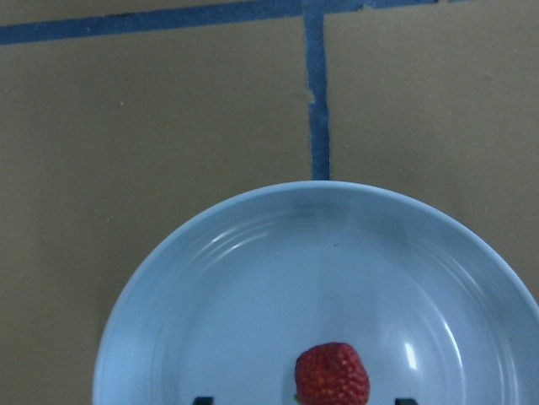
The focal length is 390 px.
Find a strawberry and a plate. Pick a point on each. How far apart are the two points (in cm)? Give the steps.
Strawberry: at (331, 374), depth ≈ 17.4 cm
Plate: at (210, 278), depth ≈ 18.4 cm
Gap across the image ≈ 6.9 cm
Depth gap = 18.4 - 17.4 = 1.0 cm
Straight-line distance = √(gap across the image² + depth gap²) = √(6.9² + 1.0²) = 7.0 cm
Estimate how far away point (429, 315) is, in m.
0.180
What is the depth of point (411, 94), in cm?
18.3
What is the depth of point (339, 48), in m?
0.186
